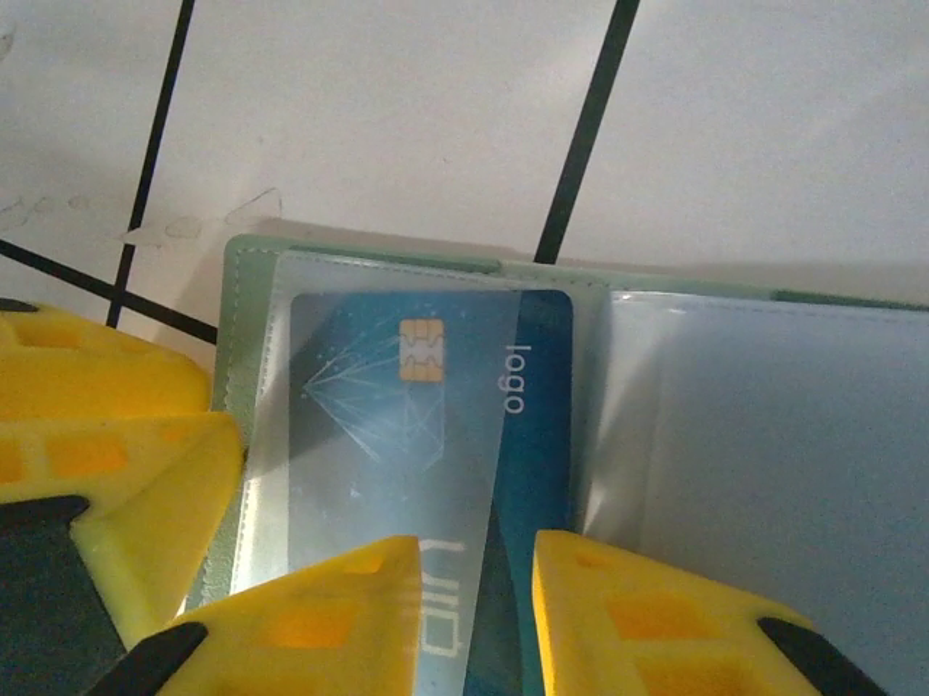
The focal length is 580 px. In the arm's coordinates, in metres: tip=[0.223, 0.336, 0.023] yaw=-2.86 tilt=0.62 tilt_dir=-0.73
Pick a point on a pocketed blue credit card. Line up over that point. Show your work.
Pocketed blue credit card: pixel (391, 435)
Going straight down, the gripper lands at: (484, 558)
Error right in the picture ≈ -0.017 m
Error up in the picture ≈ 0.021 m
Picture right, in the arm's axes = (cos(yaw), sin(yaw)) = (cos(-2.86), sin(-2.86)) = (-0.961, -0.278)
Picture up, in the arm's axes = (-sin(yaw), cos(yaw)) = (0.278, -0.961)
Move = error right × picture right + error up × picture up = -0.017 × (-0.961, -0.278) + 0.021 × (0.278, -0.961) = (0.022, -0.015) m
Target = tip + move = (0.223, 0.336) + (0.022, -0.015) = (0.245, 0.321) m
Distance to move = √(0.022² + (-0.015)²) = 0.027 m
Lined up before the move (within 0.02 m)? 0.027 ≥ 0.02, so no
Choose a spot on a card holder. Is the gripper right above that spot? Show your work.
Card holder: pixel (755, 464)
Going straight down, the gripper lands at: (484, 558)
Error right in the picture ≈ 0.042 m
Error up in the picture ≈ 0.017 m
Picture right, in the arm's axes = (cos(yaw), sin(yaw)) = (cos(-2.86), sin(-2.86)) = (-0.961, -0.278)
Picture up, in the arm's axes = (-sin(yaw), cos(yaw)) = (0.278, -0.961)
Move = error right × picture right + error up × picture up = 0.042 × (-0.961, -0.278) + 0.017 × (0.278, -0.961) = (-0.036, -0.028) m
Target = tip + move = (0.223, 0.336) + (-0.036, -0.028) = (0.187, 0.308) m
Distance to move = √((-0.036)² + (-0.028)²) = 0.046 m
Lined up (within 0.02 m)? 0.046 ≥ 0.02, so no
